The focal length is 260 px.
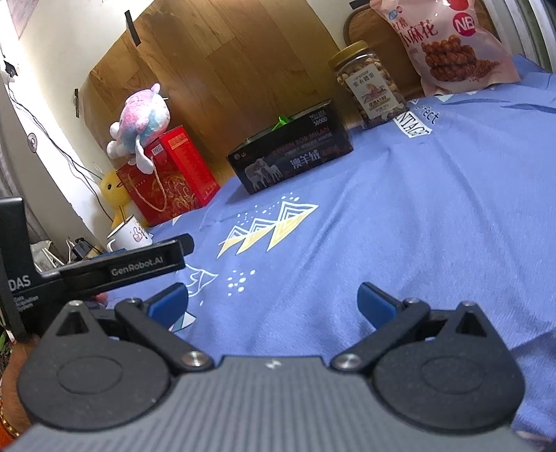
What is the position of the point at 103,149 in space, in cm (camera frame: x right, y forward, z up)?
(-55.2, 70.0, 24.3)

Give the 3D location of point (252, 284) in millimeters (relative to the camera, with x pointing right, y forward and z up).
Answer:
(-16, 235, -58)

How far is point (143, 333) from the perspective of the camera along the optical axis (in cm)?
6.3

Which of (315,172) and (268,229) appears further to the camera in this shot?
(315,172)

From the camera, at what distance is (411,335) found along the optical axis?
0.07m

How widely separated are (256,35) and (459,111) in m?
0.42

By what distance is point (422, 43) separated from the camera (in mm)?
305

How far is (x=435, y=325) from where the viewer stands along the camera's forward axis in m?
0.07

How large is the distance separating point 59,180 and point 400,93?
101.2 centimetres

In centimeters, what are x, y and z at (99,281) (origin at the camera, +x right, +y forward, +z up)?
(-9.9, 12.3, -3.4)

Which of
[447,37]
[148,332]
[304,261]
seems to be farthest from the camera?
[447,37]

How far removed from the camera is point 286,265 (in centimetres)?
23.0

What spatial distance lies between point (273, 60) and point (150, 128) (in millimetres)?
309

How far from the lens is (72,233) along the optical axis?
0.77 m

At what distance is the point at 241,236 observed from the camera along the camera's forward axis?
33.0 cm

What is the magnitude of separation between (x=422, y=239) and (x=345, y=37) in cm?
46.8

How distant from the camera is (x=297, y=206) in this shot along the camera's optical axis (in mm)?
312

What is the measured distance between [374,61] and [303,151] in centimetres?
21.5

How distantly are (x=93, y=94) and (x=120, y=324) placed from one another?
0.83 metres

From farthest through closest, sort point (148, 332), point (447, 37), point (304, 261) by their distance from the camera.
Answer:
point (447, 37) > point (304, 261) > point (148, 332)

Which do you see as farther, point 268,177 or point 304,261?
point 268,177

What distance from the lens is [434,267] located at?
140 mm

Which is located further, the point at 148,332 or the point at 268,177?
the point at 268,177
